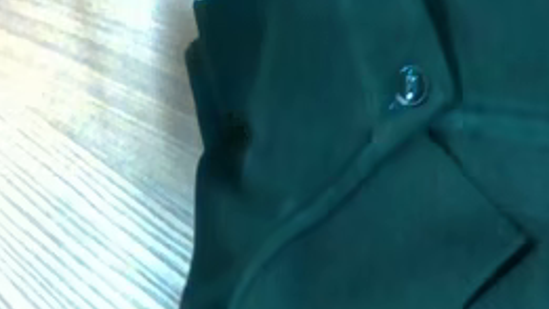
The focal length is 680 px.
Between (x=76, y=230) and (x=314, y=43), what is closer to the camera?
(x=314, y=43)

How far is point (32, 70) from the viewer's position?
0.389 meters

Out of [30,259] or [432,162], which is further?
[30,259]

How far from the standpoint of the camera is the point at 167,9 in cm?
32.7

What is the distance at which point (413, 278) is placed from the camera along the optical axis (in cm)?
19.9

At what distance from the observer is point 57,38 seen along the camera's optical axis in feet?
1.238

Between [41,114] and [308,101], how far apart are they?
200 millimetres

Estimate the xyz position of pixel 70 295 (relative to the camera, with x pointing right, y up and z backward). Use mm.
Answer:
(-104, -72, -358)

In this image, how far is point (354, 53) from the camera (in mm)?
223

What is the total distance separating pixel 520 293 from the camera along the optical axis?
179 mm

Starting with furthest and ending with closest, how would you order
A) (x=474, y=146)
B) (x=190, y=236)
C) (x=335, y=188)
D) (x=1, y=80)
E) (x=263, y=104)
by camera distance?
(x=1, y=80) → (x=190, y=236) → (x=263, y=104) → (x=335, y=188) → (x=474, y=146)

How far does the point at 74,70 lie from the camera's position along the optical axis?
0.367 m

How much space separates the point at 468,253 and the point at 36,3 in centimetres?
29.7

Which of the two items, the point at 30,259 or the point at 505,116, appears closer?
the point at 505,116

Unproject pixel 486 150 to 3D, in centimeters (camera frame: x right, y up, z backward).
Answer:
(6.4, 0.1, -20.1)

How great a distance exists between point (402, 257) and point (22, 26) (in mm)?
286

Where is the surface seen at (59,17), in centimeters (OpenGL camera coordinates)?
(-11.5, 7.4, -37.7)

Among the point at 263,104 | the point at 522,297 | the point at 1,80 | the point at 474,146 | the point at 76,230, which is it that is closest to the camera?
the point at 522,297

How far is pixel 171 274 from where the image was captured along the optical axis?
314 mm

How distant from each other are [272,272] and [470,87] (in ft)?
0.296

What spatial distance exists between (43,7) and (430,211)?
272 mm

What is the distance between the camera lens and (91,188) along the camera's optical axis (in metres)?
0.352

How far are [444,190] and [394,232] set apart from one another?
0.067 ft
